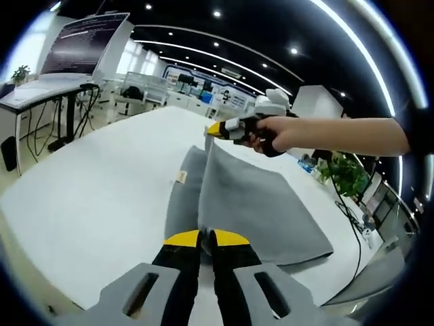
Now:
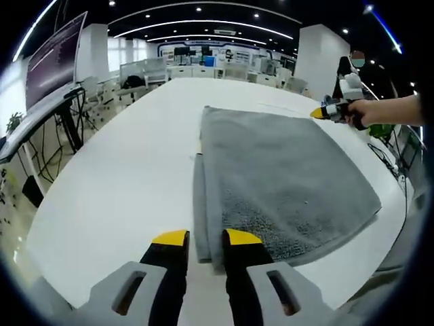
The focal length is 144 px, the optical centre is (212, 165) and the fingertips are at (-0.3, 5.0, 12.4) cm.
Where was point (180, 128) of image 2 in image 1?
[167, 156]
